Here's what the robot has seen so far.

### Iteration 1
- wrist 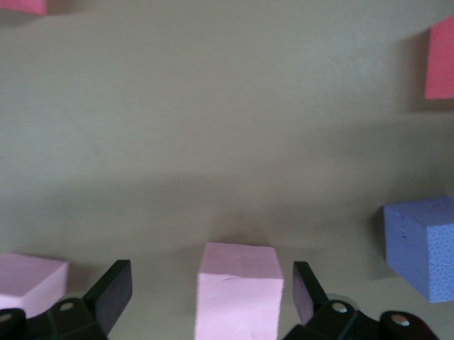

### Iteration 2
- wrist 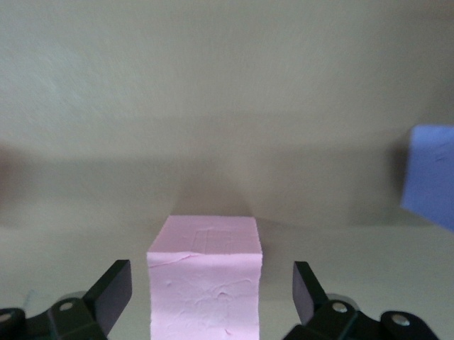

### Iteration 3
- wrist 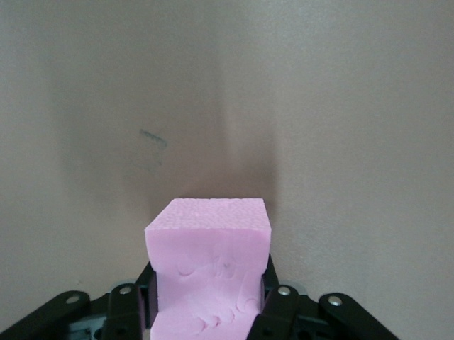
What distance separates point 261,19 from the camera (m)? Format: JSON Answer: {"estimate_m": 0.170}
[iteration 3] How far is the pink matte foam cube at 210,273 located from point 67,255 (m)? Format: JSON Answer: {"estimate_m": 0.128}
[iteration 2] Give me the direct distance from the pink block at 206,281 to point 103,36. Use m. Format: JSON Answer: {"estimate_m": 0.168}
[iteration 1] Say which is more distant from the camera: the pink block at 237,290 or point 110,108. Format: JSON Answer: {"estimate": "point 110,108"}
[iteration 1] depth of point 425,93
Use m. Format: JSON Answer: {"estimate_m": 0.233}
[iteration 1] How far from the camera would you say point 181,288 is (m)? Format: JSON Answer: {"estimate_m": 0.266}
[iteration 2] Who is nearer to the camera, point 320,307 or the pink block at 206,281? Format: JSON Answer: {"estimate": "point 320,307"}
